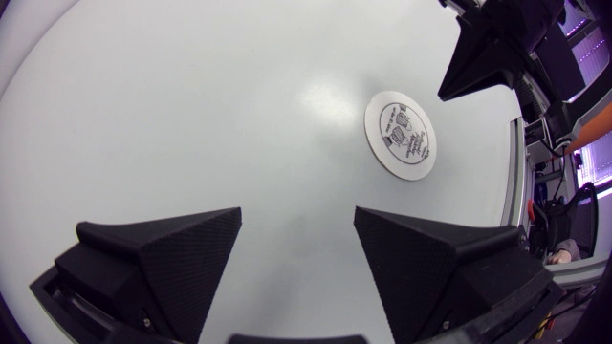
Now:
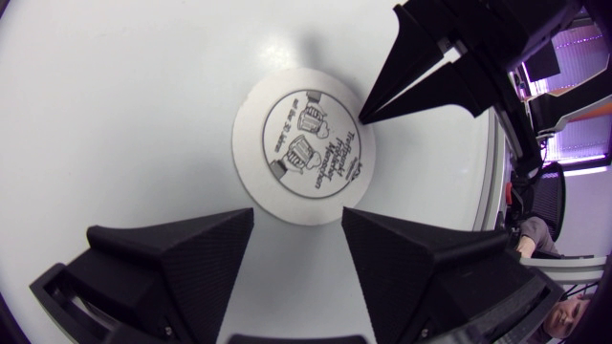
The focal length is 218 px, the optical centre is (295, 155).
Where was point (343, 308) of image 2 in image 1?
[366, 291]
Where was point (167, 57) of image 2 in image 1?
[245, 88]
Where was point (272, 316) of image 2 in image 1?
[304, 285]
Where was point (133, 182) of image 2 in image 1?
[216, 165]
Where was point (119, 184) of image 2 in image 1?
[204, 166]
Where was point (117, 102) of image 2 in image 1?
[207, 112]
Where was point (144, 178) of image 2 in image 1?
[225, 163]
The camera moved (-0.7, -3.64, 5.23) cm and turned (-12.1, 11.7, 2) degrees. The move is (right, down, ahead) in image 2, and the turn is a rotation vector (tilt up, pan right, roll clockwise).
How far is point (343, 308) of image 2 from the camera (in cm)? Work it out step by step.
Same point in image 1: (366, 291)
Lens distortion: too large to triangulate
Depth by eye ≈ 13.5 cm
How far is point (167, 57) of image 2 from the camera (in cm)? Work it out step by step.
Same point in image 1: (245, 88)
Lens distortion: too large to triangulate
Depth by eye ≈ 10.4 cm
